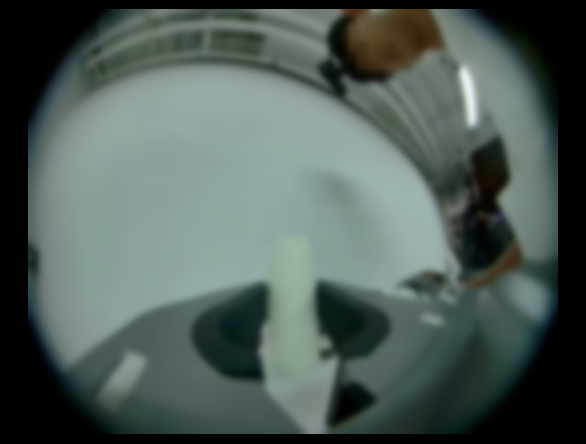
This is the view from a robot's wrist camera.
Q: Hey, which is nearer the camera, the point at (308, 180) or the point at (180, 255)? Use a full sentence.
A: Of the two, the point at (308, 180) and the point at (180, 255), the one nearest the camera is the point at (180, 255).
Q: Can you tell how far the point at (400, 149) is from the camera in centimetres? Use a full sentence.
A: The distance from the camera to the point at (400, 149) comes out to 128.1 centimetres.
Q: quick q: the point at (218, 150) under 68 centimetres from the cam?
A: Yep
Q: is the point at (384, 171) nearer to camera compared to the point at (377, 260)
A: Nope
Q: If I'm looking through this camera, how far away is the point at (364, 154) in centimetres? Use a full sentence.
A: From the lens, the point at (364, 154) is about 62.1 centimetres away.
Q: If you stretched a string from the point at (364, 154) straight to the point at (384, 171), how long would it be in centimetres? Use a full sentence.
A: Between the point at (364, 154) and the point at (384, 171), the distance is 18.9 centimetres.
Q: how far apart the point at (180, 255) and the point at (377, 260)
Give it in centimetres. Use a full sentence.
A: The estimated distance from the point at (377, 260) to the point at (180, 255) is 55.7 centimetres.
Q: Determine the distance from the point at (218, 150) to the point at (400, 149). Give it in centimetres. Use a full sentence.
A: A string stretched from the point at (218, 150) to the point at (400, 149) would measure 211.9 centimetres.
